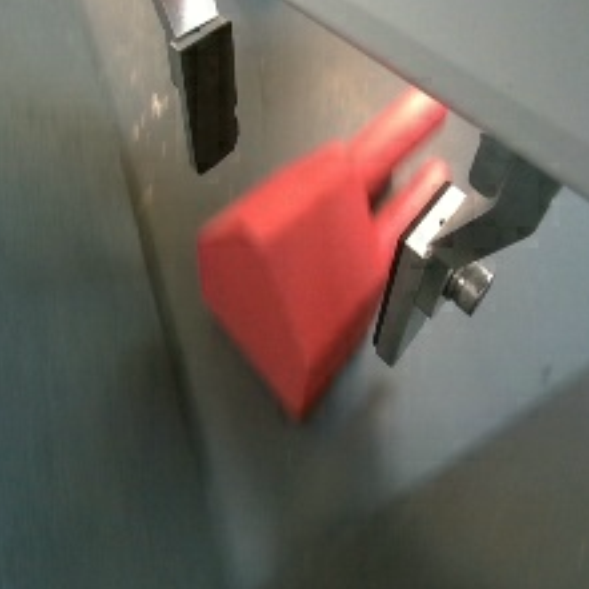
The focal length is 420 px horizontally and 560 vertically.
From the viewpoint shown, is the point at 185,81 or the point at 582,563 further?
the point at 185,81

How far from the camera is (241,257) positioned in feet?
0.391

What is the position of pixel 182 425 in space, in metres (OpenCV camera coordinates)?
(-0.036, 0.032, 0.132)

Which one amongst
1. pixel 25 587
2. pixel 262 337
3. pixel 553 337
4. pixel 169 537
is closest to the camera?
pixel 25 587

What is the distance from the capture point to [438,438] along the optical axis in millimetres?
144

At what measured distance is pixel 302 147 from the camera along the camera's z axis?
20.5 centimetres

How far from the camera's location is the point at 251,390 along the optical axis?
150mm

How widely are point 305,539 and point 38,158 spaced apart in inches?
5.33

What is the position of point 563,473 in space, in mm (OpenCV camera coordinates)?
(71, 36, 111)

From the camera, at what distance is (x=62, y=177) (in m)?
0.150

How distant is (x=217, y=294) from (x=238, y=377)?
26mm

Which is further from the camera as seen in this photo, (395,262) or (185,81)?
(185,81)

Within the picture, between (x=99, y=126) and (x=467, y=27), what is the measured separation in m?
0.168

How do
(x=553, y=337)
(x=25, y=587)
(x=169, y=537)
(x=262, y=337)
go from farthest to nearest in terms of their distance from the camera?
(x=553, y=337)
(x=262, y=337)
(x=169, y=537)
(x=25, y=587)

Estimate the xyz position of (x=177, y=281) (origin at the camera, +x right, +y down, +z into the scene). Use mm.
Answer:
(-48, -4, 168)

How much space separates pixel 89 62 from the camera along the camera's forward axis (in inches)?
8.17

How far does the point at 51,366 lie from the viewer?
0.109m

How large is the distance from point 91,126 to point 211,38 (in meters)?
0.073

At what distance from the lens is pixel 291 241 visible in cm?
11.6

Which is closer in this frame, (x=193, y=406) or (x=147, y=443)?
(x=147, y=443)

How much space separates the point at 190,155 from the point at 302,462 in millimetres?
93

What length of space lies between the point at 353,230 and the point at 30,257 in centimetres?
9.8

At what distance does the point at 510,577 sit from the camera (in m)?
0.091
